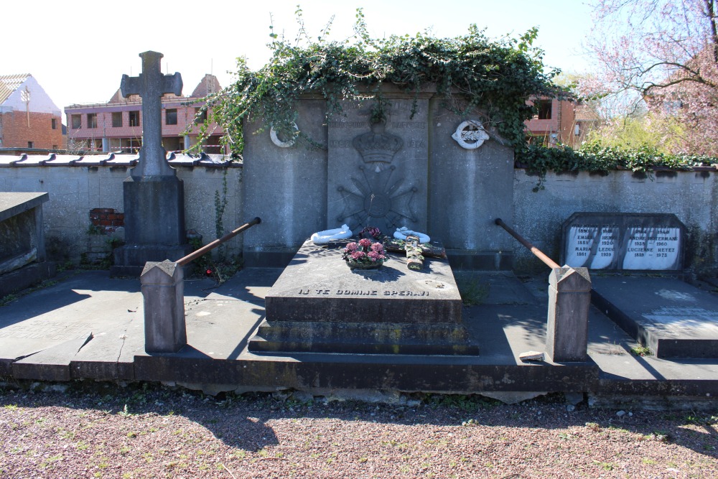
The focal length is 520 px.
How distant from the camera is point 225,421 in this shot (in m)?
3.42

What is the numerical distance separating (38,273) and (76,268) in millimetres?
852

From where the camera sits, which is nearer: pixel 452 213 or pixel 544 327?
pixel 544 327

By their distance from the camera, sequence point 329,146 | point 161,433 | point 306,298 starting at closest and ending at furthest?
point 161,433 → point 306,298 → point 329,146

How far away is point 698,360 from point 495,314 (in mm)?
1604

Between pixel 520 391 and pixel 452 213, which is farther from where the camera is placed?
pixel 452 213

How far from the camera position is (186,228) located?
23.2ft

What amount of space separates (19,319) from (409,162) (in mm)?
4420

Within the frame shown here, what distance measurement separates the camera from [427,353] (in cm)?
383

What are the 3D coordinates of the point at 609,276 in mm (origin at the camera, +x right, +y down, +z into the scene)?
(2980, 435, 6160)

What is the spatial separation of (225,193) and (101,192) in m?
1.82

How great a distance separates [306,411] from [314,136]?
13.0ft

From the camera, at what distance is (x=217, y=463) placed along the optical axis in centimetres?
291

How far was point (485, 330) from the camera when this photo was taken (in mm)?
4367

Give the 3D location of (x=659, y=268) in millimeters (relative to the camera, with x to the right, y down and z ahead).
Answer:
(3607, 353, 6227)

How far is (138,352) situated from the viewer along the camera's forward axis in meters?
3.79

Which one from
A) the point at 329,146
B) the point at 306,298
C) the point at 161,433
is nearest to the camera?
the point at 161,433

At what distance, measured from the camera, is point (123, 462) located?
2.92 meters

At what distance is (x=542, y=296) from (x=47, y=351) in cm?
464

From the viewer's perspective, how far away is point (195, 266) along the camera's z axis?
6.69 metres

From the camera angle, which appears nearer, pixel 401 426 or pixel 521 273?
pixel 401 426

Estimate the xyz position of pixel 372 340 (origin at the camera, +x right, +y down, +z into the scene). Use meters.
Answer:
(0.10, 0.76, 3.90)

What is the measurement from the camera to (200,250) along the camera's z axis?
14.3 ft
